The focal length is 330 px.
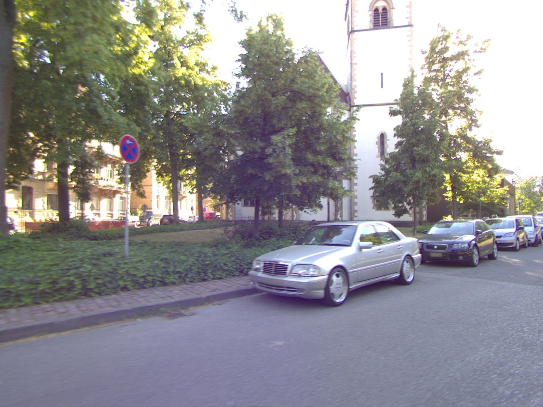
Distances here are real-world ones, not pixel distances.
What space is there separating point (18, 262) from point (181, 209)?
2553 inches

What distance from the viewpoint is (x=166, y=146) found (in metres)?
26.5

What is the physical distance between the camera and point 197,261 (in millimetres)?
7508

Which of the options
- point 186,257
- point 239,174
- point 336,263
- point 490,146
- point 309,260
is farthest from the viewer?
point 490,146

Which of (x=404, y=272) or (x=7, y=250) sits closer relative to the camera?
(x=7, y=250)

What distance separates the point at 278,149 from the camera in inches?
358

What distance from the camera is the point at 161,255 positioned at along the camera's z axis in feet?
24.1

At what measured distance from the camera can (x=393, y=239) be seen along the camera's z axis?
745cm

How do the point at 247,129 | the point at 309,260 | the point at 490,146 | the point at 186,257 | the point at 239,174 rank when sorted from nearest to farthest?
the point at 309,260 → the point at 186,257 → the point at 239,174 → the point at 247,129 → the point at 490,146

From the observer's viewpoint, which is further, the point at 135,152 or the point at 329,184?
the point at 329,184

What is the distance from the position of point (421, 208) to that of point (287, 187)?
3296 centimetres

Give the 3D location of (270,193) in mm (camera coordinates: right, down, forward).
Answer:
(-44, -300, 10000)

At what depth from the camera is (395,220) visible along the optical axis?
1340 inches

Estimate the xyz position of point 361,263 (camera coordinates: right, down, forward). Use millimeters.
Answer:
(1702, 1103, 6428)

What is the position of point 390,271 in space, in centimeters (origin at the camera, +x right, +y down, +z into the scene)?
(251, 139, 721)

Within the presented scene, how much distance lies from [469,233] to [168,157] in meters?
24.5

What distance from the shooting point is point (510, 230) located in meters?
15.4

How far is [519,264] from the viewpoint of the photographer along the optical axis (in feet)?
33.1

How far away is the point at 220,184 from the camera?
427 inches

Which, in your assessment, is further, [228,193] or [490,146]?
[490,146]

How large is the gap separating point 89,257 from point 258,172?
557cm

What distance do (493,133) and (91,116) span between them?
26023mm

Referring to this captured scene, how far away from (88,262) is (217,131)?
693cm
